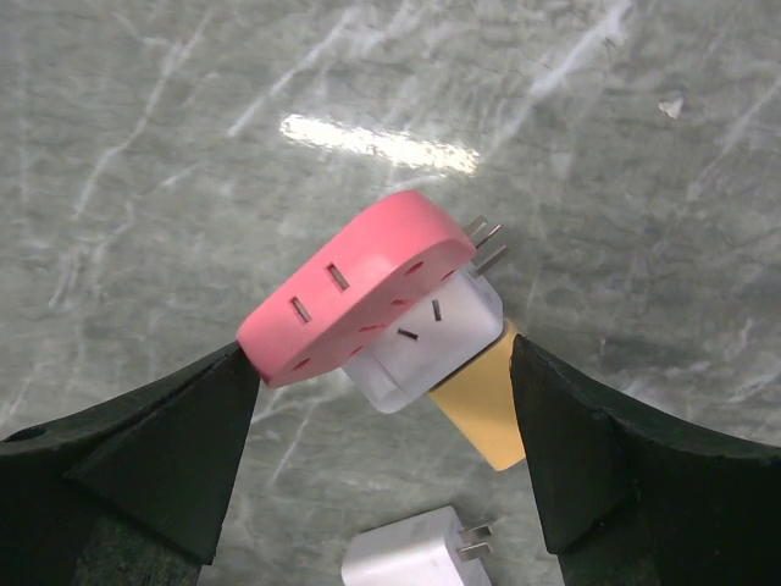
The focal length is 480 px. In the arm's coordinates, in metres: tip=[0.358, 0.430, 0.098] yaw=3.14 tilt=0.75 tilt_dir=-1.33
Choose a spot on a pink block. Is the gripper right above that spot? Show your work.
Pink block: at (397, 250)
Going straight down, the gripper lands at: (398, 334)
Gap right in the picture ~ 0.012 m
Gap up in the picture ~ 0.033 m
Picture right, in the arm's axes = (cos(yaw), sin(yaw)) = (cos(3.14), sin(3.14)) = (-1.000, 0.002)
Picture up, in the arm's axes = (-sin(yaw), cos(yaw)) = (-0.002, -1.000)
Move = gap right * picture right + gap up * picture up = 0.012 * (-1.000, 0.002) + 0.033 * (-0.002, -1.000) = (-0.012, -0.033) m
Goal = tip + move = (0.358, 0.430) + (-0.012, -0.033) = (0.346, 0.397) m
Distance to move = sqrt((-0.012)**2 + (-0.033)**2) = 0.035 m
Lined up (within 0.02 m)? 0.035 >= 0.02, so no
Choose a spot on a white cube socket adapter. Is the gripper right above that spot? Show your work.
White cube socket adapter: at (424, 549)
Going straight down, the gripper lands at: (398, 334)
Gap right in the picture ~ 0.004 m
Gap up in the picture ~ -0.108 m
Picture right, in the arm's axes = (cos(yaw), sin(yaw)) = (cos(3.14), sin(3.14)) = (-1.000, 0.002)
Picture up, in the arm's axes = (-sin(yaw), cos(yaw)) = (-0.002, -1.000)
Move = gap right * picture right + gap up * picture up = 0.004 * (-1.000, 0.002) + (-0.108) * (-0.002, -1.000) = (-0.004, 0.108) m
Goal = tip + move = (0.358, 0.430) + (-0.004, 0.108) = (0.354, 0.538) m
Distance to move = sqrt((-0.004)**2 + 0.108**2) = 0.108 m
Lined up (within 0.02 m)? 0.108 >= 0.02, so no
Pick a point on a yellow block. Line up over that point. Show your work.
Yellow block: at (476, 397)
Going straight down, the gripper lands at: (398, 334)
Gap right in the picture ~ 0.027 m
Gap up in the picture ~ -0.025 m
Picture right, in the arm's axes = (cos(yaw), sin(yaw)) = (cos(3.14), sin(3.14)) = (-1.000, 0.002)
Picture up, in the arm's axes = (-sin(yaw), cos(yaw)) = (-0.002, -1.000)
Move = gap right * picture right + gap up * picture up = 0.027 * (-1.000, 0.002) + (-0.025) * (-0.002, -1.000) = (-0.027, 0.025) m
Goal = tip + move = (0.358, 0.430) + (-0.027, 0.025) = (0.331, 0.455) m
Distance to move = sqrt((-0.027)**2 + 0.025**2) = 0.037 m
Lined up to begin with (within 0.02 m)? 0.037 >= 0.02, so no
